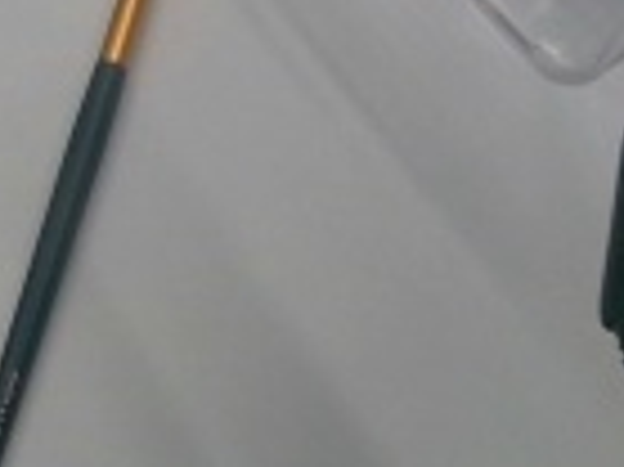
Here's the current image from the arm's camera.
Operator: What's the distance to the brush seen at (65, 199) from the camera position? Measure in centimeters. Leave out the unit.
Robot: 20.4
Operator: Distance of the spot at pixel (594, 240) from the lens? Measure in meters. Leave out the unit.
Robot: 0.213
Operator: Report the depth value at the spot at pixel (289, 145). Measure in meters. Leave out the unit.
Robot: 0.216
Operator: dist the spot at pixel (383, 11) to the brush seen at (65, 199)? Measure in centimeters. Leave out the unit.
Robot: 8.6
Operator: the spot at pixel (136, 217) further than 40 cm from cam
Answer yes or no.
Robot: No.
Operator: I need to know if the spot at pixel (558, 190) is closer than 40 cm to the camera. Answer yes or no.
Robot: Yes.
